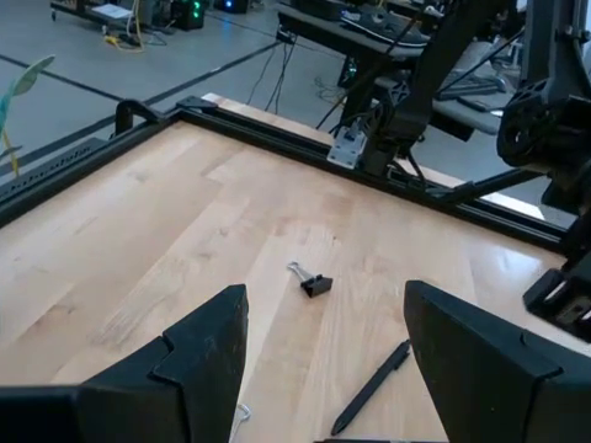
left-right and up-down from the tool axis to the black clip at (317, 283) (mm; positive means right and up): (23, -158)
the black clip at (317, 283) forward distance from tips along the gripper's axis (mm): 301
